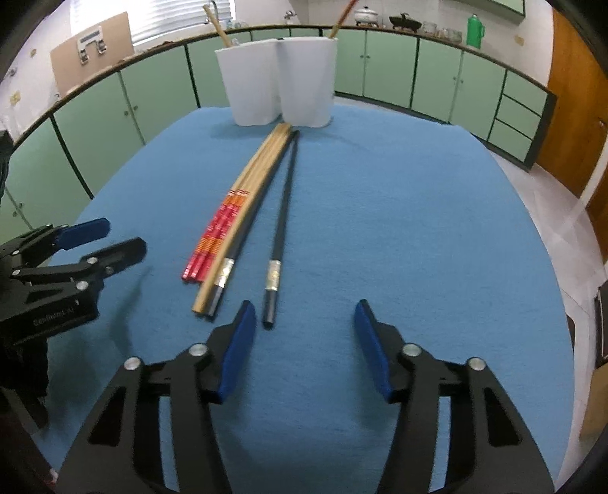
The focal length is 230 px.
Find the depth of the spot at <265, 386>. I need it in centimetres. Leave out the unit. 10.2
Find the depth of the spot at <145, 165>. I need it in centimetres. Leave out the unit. 25.7
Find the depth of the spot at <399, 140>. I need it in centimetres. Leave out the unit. 25.2
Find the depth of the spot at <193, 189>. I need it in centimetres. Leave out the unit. 20.5
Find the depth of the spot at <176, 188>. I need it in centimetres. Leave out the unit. 20.9
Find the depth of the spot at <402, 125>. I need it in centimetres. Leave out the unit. 28.7
